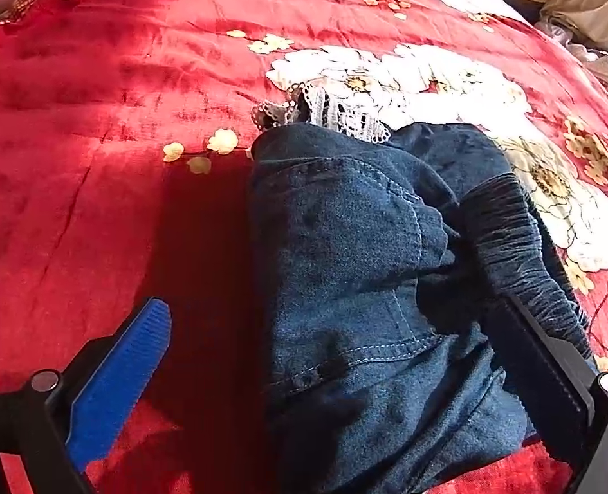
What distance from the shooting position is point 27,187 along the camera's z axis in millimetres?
198

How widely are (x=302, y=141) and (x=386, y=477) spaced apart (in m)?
0.147

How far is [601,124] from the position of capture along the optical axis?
0.391 metres

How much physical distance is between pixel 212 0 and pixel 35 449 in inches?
17.44

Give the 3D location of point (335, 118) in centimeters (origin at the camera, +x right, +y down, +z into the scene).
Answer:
(1.7, -7.0, 20.7)

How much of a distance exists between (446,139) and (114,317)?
227 mm

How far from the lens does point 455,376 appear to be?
0.132 meters

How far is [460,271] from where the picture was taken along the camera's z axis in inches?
6.62

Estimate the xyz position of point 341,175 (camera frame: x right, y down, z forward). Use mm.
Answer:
(16, -30, 162)

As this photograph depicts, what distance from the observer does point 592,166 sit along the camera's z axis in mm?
338

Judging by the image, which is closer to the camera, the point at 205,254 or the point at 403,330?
the point at 403,330

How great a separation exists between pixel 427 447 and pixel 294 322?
6.3 cm

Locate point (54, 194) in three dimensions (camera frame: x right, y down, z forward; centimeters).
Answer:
(-14.9, -2.6, 20.1)

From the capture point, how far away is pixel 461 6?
534 mm

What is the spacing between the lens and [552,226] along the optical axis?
0.264m

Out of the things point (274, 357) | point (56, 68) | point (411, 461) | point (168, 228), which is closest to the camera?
point (411, 461)

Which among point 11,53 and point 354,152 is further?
point 11,53

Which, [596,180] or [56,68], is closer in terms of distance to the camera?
[56,68]

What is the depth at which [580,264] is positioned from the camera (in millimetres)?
241

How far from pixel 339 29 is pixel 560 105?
28.2cm

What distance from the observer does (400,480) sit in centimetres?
10.7

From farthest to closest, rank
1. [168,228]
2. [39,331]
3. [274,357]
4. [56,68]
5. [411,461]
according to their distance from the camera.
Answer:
[56,68], [168,228], [39,331], [274,357], [411,461]
